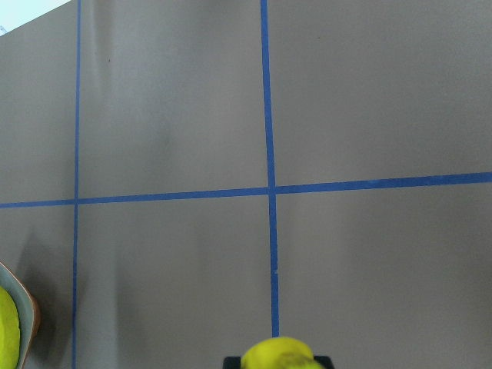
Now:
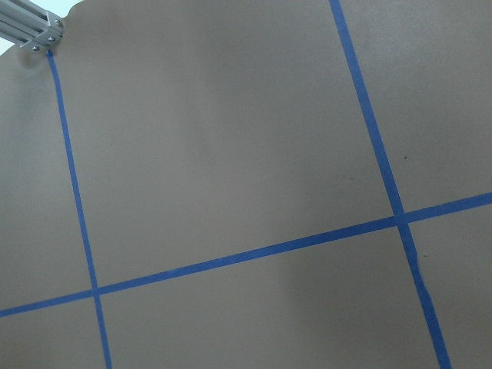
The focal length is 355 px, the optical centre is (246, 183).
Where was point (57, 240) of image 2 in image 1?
[234, 132]
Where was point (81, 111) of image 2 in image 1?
out of view
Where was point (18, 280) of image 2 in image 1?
[183, 167]
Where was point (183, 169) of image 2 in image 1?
[410, 71]
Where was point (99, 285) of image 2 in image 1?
[277, 185]
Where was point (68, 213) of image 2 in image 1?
[253, 106]
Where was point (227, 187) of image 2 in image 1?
[469, 97]
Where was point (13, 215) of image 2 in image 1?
[188, 102]
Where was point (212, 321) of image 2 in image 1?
[414, 242]
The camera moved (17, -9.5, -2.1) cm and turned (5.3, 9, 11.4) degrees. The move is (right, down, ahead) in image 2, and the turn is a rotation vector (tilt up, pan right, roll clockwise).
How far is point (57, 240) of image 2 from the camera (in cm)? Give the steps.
Match in image 1: (234, 132)
Lens distortion: small
With the camera's turn undone = (234, 132) rotated by (-5.3, -9, -11.4) degrees = (171, 173)
Disparity in x = 171 - 57 = 114 px
Pixels from centre = 171 - 246 = -75 px
Depth = (focal length * move right - pixels from centre * move ahead) / disparity = (355 * 17 - (-75) * (-2.1)) / 114 = (6035 - 157.5) / 114 = 5877.5 / 114 = 51.6 cm
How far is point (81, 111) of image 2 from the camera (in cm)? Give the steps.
Match in image 1: out of view, so can't triangulate
Estimated depth ~ 50.5 cm
